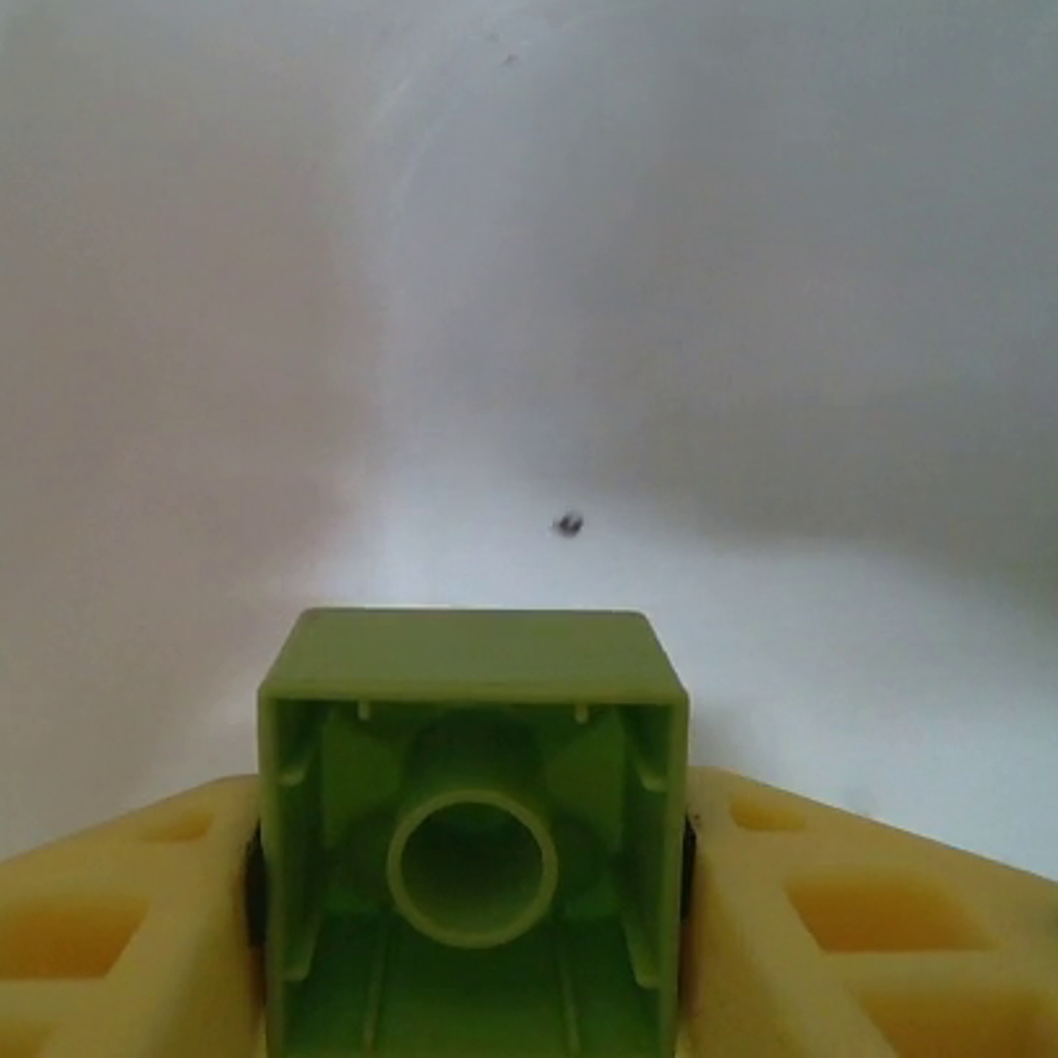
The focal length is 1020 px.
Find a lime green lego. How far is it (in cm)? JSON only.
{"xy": [475, 720], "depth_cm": 8.7}
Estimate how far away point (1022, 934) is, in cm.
6.2
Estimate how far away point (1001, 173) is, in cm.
11.5
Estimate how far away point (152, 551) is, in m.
0.114
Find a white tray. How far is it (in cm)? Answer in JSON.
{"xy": [657, 199], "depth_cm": 13.0}
